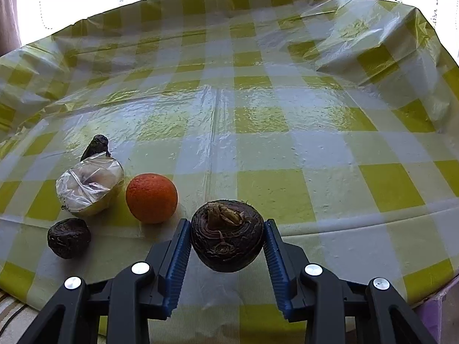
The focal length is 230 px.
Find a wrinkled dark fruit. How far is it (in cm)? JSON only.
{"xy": [225, 237], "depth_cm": 10.6}
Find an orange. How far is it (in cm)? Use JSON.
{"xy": [151, 195], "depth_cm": 14.8}
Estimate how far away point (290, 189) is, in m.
0.178
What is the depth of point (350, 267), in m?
0.125
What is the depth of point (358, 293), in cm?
6.8
